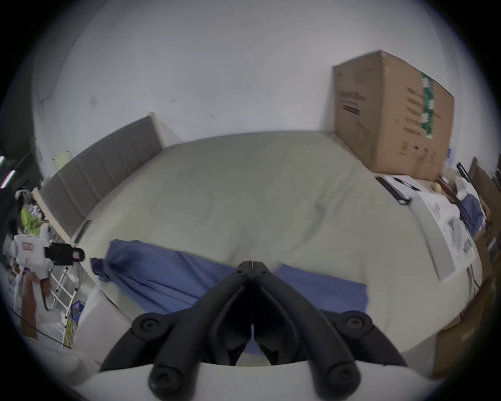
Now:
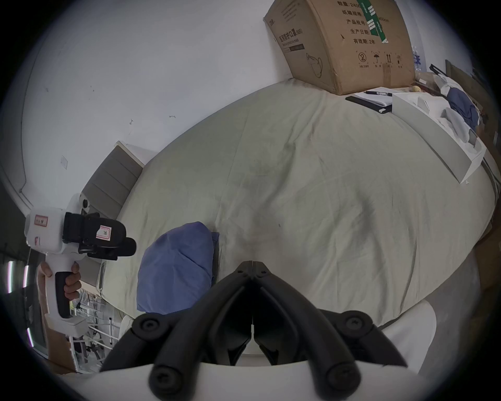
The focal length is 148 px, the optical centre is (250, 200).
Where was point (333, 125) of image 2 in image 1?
[360, 202]
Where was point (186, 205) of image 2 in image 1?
[205, 217]
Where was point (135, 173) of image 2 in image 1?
[153, 150]
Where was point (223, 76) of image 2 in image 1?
[275, 102]
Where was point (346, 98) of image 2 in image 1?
[376, 177]
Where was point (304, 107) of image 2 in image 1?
[340, 172]
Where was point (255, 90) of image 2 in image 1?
[297, 129]
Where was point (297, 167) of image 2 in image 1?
[322, 230]
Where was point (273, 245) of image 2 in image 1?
hidden
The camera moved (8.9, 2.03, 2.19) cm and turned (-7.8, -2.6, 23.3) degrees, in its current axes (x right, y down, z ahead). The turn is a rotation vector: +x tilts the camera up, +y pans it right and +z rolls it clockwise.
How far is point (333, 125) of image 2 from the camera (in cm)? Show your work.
Same point in image 1: (360, 202)
Lens distortion: too large to triangulate
Estimated depth ≈ 31.0 cm
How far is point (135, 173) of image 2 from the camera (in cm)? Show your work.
Same point in image 1: (153, 150)
Lens distortion: too large to triangulate
Estimated depth ≈ 107.2 cm
